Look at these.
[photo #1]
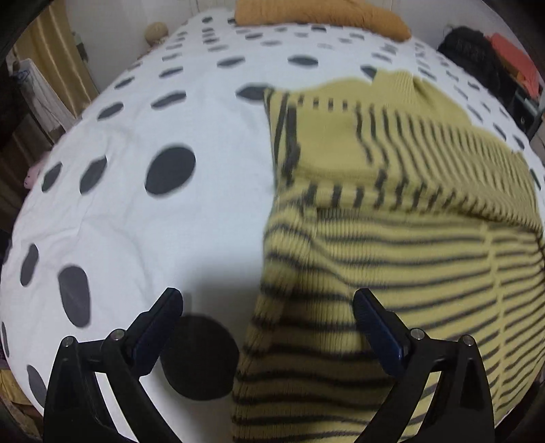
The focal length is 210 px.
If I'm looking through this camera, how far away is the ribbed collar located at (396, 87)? ~250 mm
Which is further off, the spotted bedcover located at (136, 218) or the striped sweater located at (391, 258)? the spotted bedcover
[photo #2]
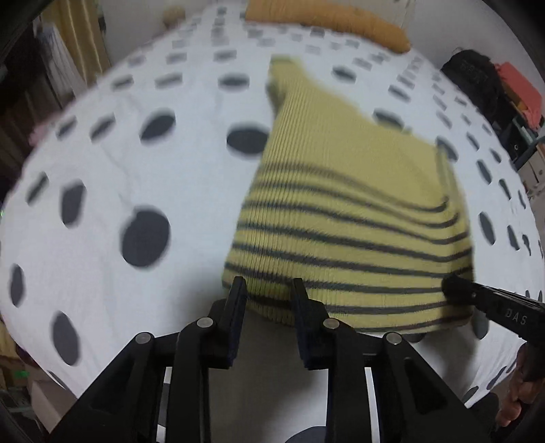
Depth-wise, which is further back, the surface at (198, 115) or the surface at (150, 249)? the surface at (198, 115)
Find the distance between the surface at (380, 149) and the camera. ~169 mm
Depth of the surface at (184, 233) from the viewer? ~187 mm
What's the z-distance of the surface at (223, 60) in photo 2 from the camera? ~365 mm
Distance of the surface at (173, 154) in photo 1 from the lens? ~212 mm
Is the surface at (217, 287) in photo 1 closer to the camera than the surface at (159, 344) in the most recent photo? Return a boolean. false
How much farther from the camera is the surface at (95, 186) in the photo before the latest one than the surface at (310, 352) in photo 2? 139 mm
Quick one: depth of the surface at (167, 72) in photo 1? ~352 mm
